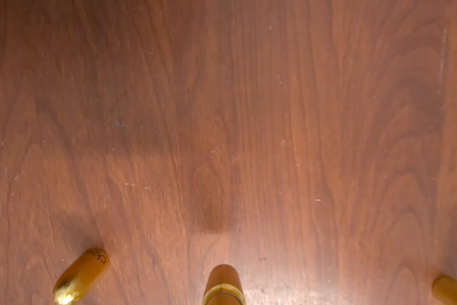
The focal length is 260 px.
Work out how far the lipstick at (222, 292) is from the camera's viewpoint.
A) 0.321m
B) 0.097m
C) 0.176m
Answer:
B)
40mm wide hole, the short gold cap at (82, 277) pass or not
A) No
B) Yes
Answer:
B)
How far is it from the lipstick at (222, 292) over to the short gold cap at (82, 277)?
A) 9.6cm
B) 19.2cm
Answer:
A)
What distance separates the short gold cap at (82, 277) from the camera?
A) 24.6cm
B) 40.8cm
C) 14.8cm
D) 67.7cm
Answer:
C)
